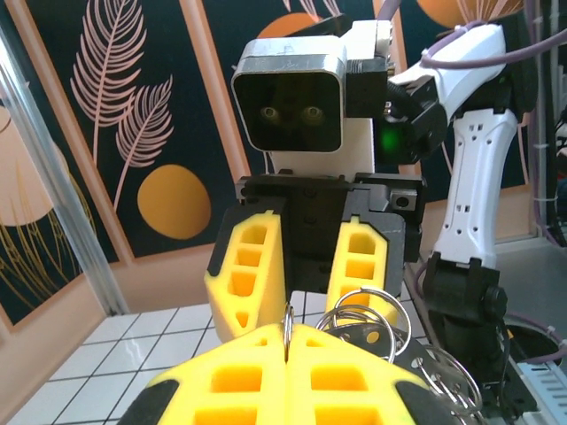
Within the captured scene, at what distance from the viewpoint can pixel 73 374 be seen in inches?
26.00

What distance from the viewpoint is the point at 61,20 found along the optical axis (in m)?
0.699

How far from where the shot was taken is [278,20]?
656mm

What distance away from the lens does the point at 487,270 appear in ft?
1.342

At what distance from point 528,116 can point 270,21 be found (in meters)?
0.518

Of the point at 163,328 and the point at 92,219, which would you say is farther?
the point at 92,219

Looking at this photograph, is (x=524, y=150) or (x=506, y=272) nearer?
(x=506, y=272)

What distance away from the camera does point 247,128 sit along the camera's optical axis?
0.508ft

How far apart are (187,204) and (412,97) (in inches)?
24.81

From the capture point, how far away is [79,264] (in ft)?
2.795

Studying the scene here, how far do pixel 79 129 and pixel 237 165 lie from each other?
0.364 meters

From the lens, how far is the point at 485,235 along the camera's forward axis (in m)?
0.415

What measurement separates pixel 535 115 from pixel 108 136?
2.826 feet

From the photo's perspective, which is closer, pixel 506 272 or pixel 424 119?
pixel 424 119

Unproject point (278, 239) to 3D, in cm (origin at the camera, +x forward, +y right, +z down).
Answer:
(15.5, -0.1, 1.1)

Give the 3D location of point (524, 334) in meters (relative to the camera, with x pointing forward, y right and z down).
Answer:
(0.491, 0.344, 0.170)

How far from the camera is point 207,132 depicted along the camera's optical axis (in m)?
0.747

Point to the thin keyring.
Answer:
(288, 323)
